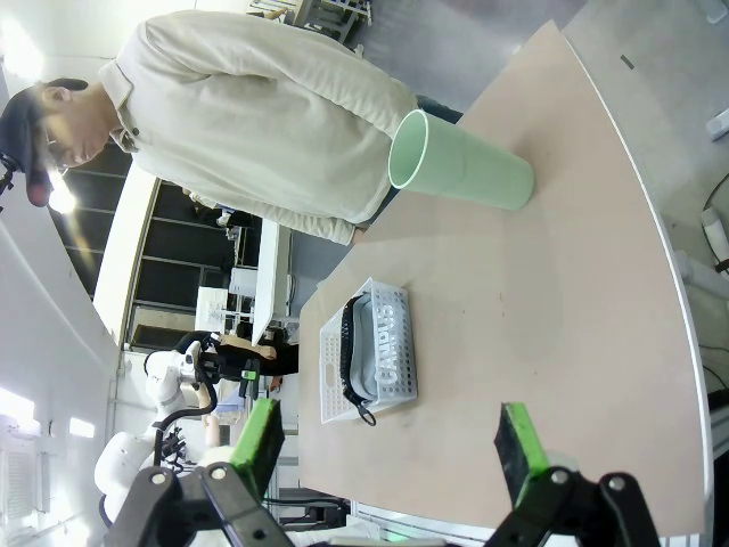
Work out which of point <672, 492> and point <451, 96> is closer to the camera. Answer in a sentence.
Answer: Between point <451, 96> and point <672, 492>, the nearer to the camera turns out to be point <672, 492>.
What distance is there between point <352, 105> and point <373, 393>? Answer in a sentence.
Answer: The Euclidean distance from point <352, 105> to point <373, 393> measures 44.5 cm.
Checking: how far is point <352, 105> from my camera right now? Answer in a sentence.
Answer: Measured from the camera, point <352, 105> is 62.4 cm away.
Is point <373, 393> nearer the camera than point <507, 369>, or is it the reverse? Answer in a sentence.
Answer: In this photo, of point <373, 393> and point <507, 369>, the one closer to the camera is point <507, 369>.
